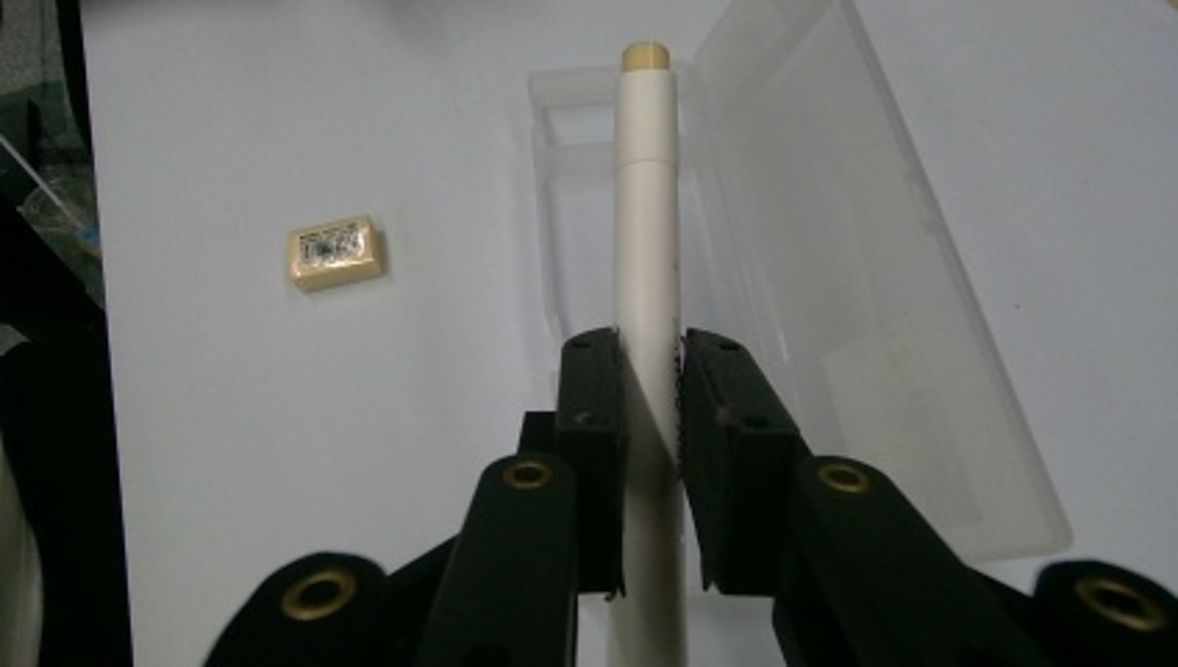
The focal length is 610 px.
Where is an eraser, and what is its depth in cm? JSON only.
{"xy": [334, 251], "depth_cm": 23.2}
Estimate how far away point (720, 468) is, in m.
0.072
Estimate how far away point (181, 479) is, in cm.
21.0
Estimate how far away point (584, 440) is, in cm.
7.1
